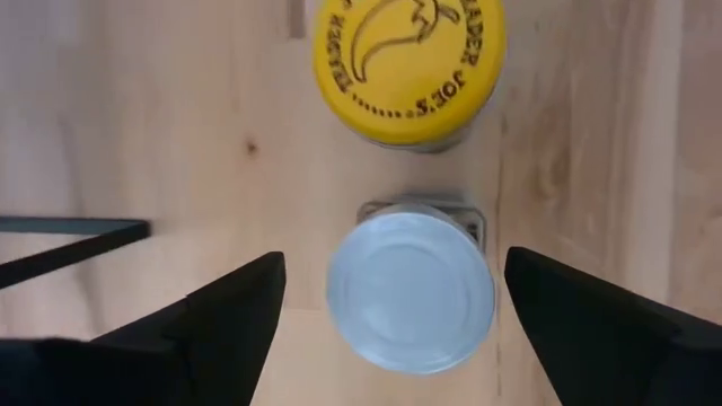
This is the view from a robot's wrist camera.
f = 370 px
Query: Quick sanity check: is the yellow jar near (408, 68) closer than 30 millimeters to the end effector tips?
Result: no
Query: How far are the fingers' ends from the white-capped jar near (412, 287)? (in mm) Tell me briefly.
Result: That's about 14 millimeters.
